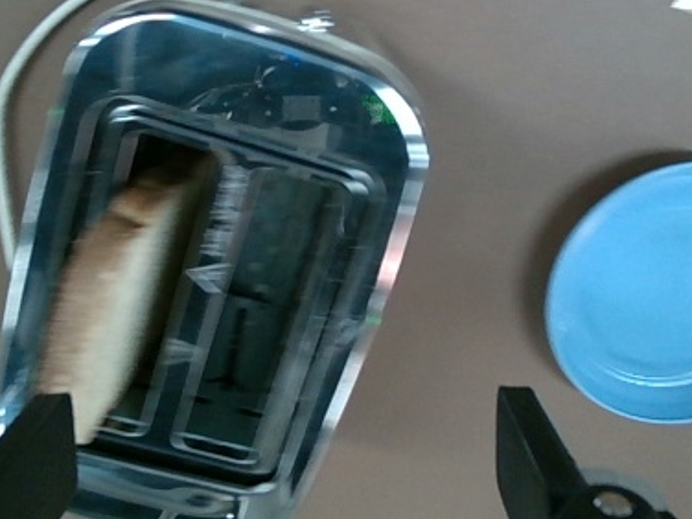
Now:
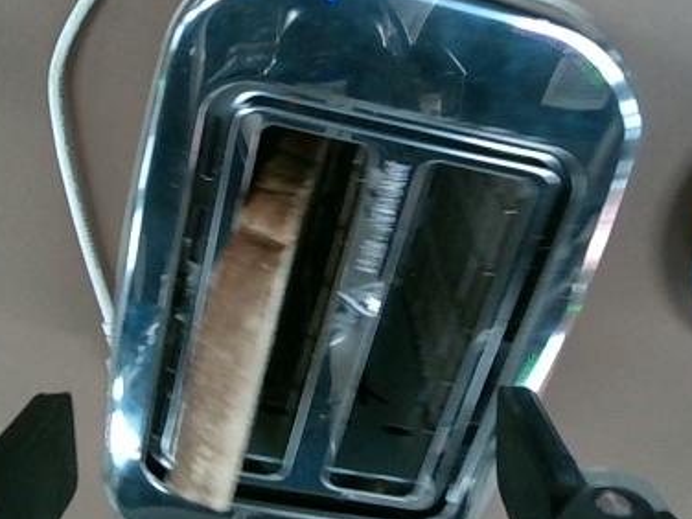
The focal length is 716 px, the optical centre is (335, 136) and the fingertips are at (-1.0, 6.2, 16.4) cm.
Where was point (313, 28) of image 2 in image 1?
[182, 61]
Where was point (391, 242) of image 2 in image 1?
[232, 231]
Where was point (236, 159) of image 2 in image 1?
[115, 157]
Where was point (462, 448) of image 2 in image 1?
[291, 420]
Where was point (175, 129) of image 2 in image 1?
[67, 130]
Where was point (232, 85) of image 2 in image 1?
[115, 98]
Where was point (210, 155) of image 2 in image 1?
[95, 153]
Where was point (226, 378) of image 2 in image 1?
[83, 317]
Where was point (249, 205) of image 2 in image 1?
[123, 195]
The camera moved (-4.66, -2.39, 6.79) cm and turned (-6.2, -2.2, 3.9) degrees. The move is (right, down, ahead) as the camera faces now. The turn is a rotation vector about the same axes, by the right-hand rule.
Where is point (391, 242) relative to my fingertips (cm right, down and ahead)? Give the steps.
In image 1: (232, 231)
Lens distortion: small
Without the rotation = (232, 231) rotated by (6.2, 2.2, -3.9) degrees = (265, 159)
Disparity in x = 265 - 391 = -126 px
Pixels from centre = 265 - 335 = -70 px
Depth = (focal length * move right - pixels from centre * move ahead) / disparity = (716 * (-4.66) - (-70) * 6.79) / (-126) = (-3336.56 - (-475.3)) / (-126) = -2861.26 / (-126) = 22.7 cm
Right of the camera = (x - centre x) * depth / focal length = (391 - 335) * 22.7 / 716 = 1.8 cm
Down from the camera = (y - centre y) * depth / focal length = (242 - 136) * 22.7 / 716 = 3.4 cm
Offset = (right, down, depth) - fingertips = (1.8, 3.4, 22.7) - (-1.0, 6.2, 16.4) = (2.8, -2.8, 6.3) cm
Is that point where the fingertips would close? no
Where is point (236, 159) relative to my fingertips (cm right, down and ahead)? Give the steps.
In image 1: (115, 157)
Lens distortion: small
Without the rotation = (115, 157) rotated by (6.2, 2.2, -3.9) degrees = (144, 94)
Disparity in x = 144 - 236 = -92 px
Pixels from centre = 144 - 335 = -191 px
Depth = (focal length * move right - pixels from centre * move ahead) / disparity = (716 * (-4.66) - (-191) * 6.79) / (-92) = (-3336.56 - (-1296.89)) / (-92) = -2039.67 / (-92) = 22.2 cm
Right of the camera = (x - centre x) * depth / focal length = (236 - 335) * 22.2 / 716 = -3.1 cm
Down from the camera = (y - centre y) * depth / focal length = (159 - 136) * 22.2 / 716 = 0.7 cm
Offset = (right, down, depth) - fingertips = (-3.1, 0.7, 22.2) - (-1.0, 6.2, 16.4) = (-2.1, -5.5, 5.8) cm
Is that point where the fingertips would close? no
